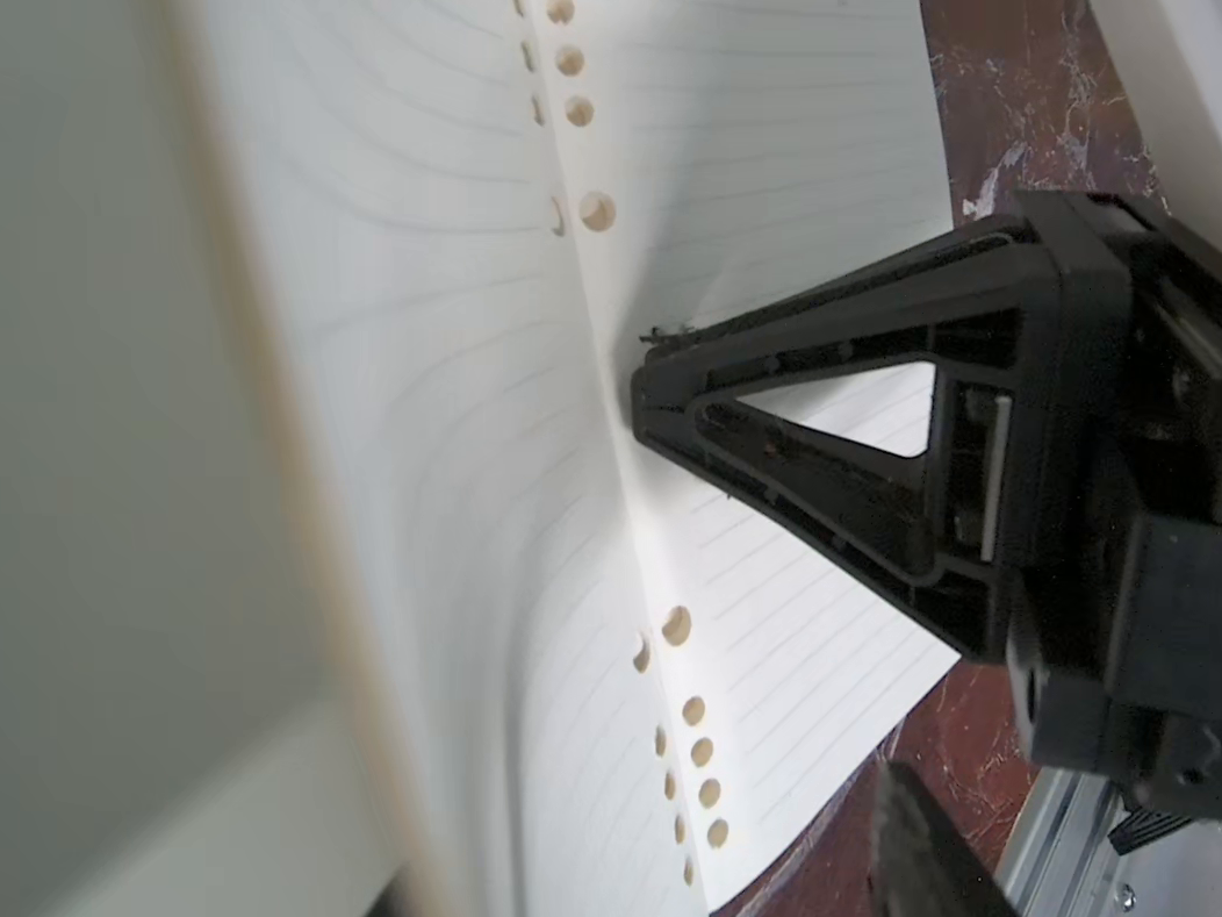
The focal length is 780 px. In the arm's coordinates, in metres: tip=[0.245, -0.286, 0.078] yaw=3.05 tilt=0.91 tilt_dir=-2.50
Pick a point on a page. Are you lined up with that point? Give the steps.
Page: at (731, 38)
Where the gripper would land if lowered vertically: (447, 676)
Offset right in the picture ≈ 0.070 m
Offset up in the picture ≈ 0.132 m
Picture right, in the arm's axes = (cos(yaw), sin(yaw)) = (cos(3.05), sin(3.05)) = (-0.996, 0.091)
Picture up, in the arm's axes = (-sin(yaw), cos(yaw)) = (-0.091, -0.996)
Move = offset right × picture right + offset up × picture up = 0.070 × (-0.996, 0.091) + 0.132 × (-0.091, -0.996) = (-0.082, -0.125) m
Goal = tip + move = (0.245, -0.286) + (-0.082, -0.125) = (0.163, -0.411) m
Length of the move = √((-0.082)² + (-0.125)²) = 0.149 m
Lined up (within 0.02 m)? 0.149 ≥ 0.02, so no
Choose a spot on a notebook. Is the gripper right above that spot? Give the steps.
Notebook: at (568, 110)
Where the gripper would land if lowered vertically: (447, 676)
Offset right in the picture ≈ 0.025 m
Offset up in the picture ≈ 0.105 m
Picture right, in the arm's axes = (cos(yaw), sin(yaw)) = (cos(3.05), sin(3.05)) = (-0.996, 0.091)
Picture up, in the arm's axes = (-sin(yaw), cos(yaw)) = (-0.091, -0.996)
Move = offset right × picture right + offset up × picture up = 0.025 × (-0.996, 0.091) + 0.105 × (-0.091, -0.996) = (-0.034, -0.102) m
Goal = tip + move = (0.245, -0.286) + (-0.034, -0.102) = (0.211, -0.388) m
Length of the move = √((-0.034)² + (-0.102)²) = 0.108 m
Lined up (within 0.02 m)? 0.108 ≥ 0.02, so no
